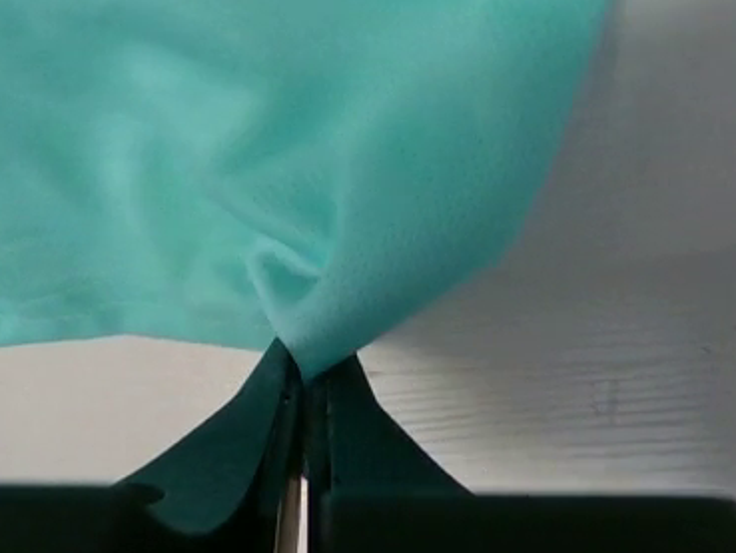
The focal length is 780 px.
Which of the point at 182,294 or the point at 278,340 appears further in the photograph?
the point at 182,294

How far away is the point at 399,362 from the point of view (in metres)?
0.18

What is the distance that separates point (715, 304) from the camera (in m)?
0.14

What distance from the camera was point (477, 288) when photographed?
15.6 centimetres

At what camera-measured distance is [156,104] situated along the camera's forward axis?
0.15 m

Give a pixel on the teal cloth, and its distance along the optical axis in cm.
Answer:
(250,112), 14.3 cm

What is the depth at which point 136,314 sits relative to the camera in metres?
0.19

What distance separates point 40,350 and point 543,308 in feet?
0.48

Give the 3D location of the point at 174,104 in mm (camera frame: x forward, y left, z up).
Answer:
(150, 37, 33)

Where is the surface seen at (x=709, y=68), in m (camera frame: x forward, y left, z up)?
(0.114, -0.050, 0.030)

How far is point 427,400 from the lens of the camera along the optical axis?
0.601ft

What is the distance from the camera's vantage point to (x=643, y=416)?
0.539 feet

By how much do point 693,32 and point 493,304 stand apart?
0.07 m

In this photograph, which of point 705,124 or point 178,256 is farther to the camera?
point 178,256

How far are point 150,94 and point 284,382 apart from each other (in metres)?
0.07

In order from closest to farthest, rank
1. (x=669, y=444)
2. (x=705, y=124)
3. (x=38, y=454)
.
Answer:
(x=705, y=124)
(x=669, y=444)
(x=38, y=454)

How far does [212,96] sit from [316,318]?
46 millimetres

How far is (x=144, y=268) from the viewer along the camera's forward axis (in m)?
0.18
